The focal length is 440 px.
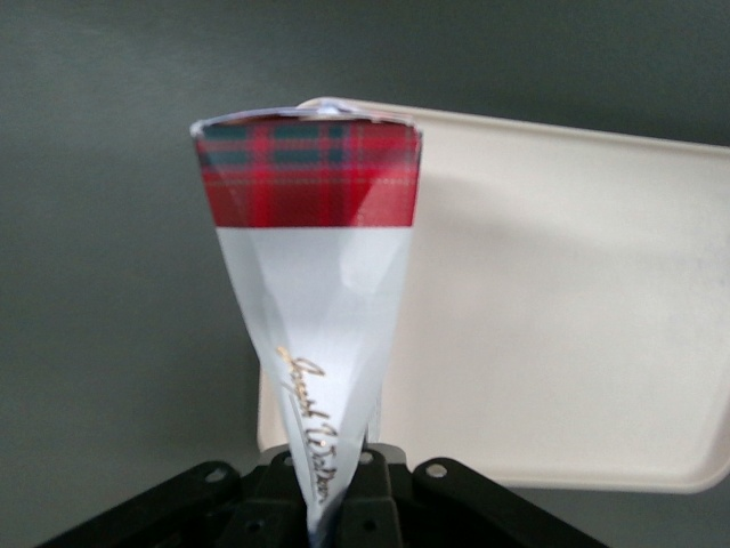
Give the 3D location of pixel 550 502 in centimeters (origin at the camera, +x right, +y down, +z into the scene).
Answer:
(15.0, 18.4, 36.3)

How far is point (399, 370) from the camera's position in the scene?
1.043 feet

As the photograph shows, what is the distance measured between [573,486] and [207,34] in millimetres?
418

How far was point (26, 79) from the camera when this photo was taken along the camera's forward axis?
0.840 ft

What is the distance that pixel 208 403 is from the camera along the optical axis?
322 mm

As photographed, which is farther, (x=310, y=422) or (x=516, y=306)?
(x=516, y=306)

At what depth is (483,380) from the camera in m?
0.325

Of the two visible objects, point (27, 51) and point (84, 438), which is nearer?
point (27, 51)

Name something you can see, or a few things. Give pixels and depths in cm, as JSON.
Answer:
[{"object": "red cookie box", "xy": [310, 285], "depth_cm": 8.7}]

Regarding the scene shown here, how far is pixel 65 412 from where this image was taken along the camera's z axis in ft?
1.043

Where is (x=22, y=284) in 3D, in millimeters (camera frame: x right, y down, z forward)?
(-228, 3, 290)

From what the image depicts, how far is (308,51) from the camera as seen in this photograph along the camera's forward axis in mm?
260

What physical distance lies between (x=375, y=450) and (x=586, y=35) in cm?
27.4

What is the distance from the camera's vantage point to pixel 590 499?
365mm

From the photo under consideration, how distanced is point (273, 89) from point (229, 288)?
0.426 ft

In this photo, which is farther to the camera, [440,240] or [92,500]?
[92,500]

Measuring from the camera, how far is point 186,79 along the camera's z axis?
261mm

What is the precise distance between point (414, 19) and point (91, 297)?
0.890ft
